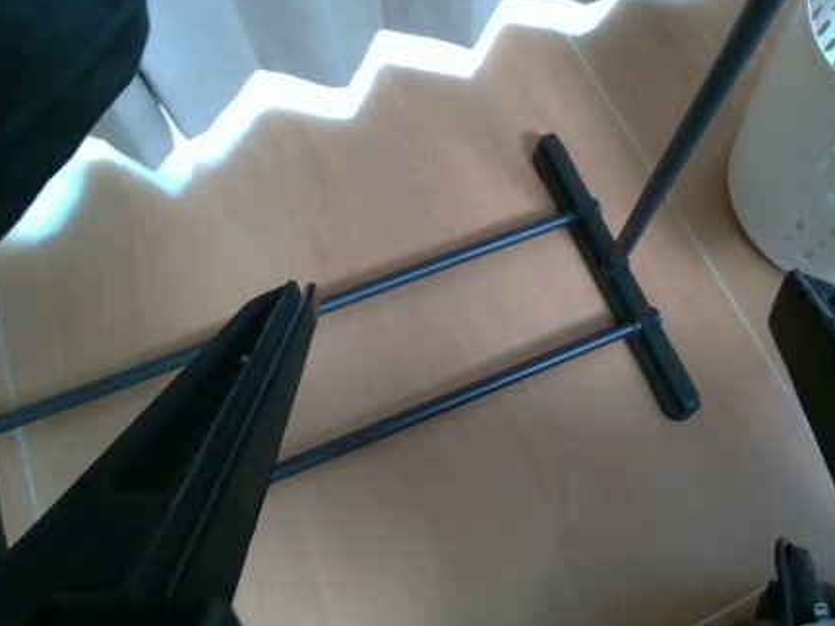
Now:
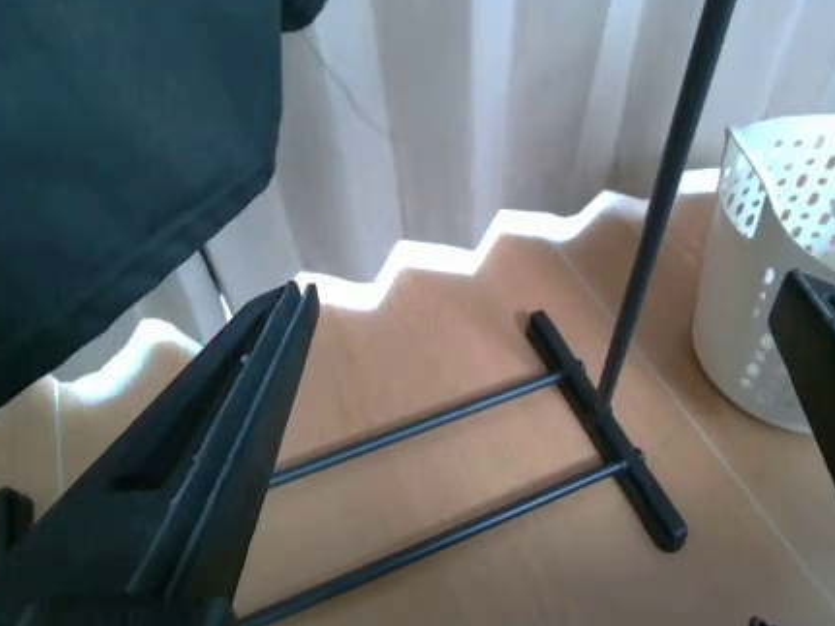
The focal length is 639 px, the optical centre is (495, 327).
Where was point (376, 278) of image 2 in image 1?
[352, 80]
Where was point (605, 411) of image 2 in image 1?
[621, 264]
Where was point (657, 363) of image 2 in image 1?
[680, 199]
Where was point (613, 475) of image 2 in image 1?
[624, 338]
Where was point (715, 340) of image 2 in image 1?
[759, 184]
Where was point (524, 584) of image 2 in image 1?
[522, 452]
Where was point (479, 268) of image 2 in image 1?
[478, 71]
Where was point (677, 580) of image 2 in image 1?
[683, 449]
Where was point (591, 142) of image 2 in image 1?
out of view
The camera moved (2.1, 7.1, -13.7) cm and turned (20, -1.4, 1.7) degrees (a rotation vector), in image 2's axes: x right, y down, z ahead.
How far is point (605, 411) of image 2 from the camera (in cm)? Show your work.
Same point in image 1: (621, 264)
Lens distortion: small
Corrected for the turn = (621, 264) rotated by (-20, 1.4, -1.7) degrees = (642, 487)
Parallax in y = 487 - 411 = 76 px
Pixels from centre = 487 - 327 = 160 px
Depth = (focal length × move down - pixels from centre × move ahead) / parallax = (639 × 7.1 - 160 × (-13.7)) / 76 = (4536.9 - (-2192)) / 76 = 6728.9 / 76 = 88.5 cm
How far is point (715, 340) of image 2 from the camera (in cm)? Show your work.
Same point in image 1: (759, 184)
Lens distortion: small
Corrected for the turn = (759, 184) rotated by (-20, 1.4, -1.7) degrees = (772, 402)
Parallax in y = 402 - 340 = 62 px
Pixels from centre = 402 - 327 = 75 px
Depth = (focal length × move down - pixels from centre × move ahead) / parallax = (639 × 7.1 - 75 × (-13.7)) / 62 = (4536.9 - (-1027.5)) / 62 = 5564.4 / 62 = 89.7 cm
